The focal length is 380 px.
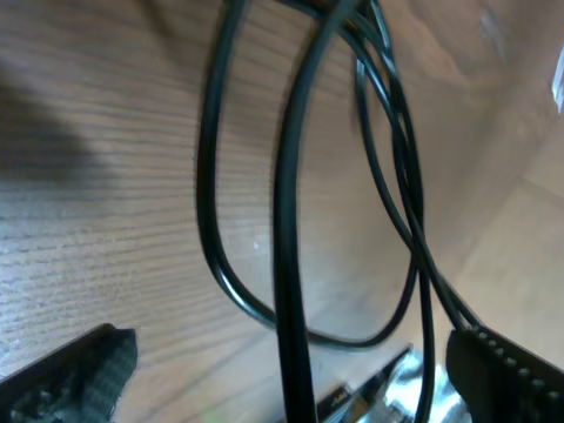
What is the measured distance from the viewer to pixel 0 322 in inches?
4.56

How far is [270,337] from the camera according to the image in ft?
0.862

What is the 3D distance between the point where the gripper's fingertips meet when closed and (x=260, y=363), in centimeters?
19.7

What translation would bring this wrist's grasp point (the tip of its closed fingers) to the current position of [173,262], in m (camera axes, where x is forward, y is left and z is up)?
(0.060, 0.046, 0.013)

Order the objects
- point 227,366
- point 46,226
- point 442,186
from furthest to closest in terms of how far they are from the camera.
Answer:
1. point 442,186
2. point 227,366
3. point 46,226

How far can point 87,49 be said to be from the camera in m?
0.093

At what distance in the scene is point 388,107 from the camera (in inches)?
8.01

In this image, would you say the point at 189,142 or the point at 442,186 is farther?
the point at 442,186

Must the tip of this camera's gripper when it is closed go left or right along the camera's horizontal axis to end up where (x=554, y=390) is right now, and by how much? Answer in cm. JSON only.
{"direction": "right", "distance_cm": 4.4}

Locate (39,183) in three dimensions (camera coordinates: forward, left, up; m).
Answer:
(0.103, 0.064, 0.007)

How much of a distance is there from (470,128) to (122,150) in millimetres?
308

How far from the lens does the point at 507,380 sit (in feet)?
0.243

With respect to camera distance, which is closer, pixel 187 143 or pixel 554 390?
pixel 554 390

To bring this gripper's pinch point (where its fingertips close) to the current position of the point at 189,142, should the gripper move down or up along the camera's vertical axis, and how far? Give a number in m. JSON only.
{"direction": "up", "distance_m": 0.057}

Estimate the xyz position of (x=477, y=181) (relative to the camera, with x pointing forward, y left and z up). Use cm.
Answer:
(45.4, -23.8, 3.6)

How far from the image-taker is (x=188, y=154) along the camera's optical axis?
5.17 inches

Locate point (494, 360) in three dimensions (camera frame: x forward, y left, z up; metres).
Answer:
(0.079, -0.045, -0.032)

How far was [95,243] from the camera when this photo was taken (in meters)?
0.125

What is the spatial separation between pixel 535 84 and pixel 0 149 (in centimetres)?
47.6

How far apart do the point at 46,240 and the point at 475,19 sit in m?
0.251

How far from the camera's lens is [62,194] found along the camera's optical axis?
4.26 inches

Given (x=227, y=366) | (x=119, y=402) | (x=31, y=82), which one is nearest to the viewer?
(x=31, y=82)

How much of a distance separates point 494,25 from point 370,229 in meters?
0.162

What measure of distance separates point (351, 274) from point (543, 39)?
281 mm

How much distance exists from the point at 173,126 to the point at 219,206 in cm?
4.3

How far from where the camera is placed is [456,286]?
2.528 ft
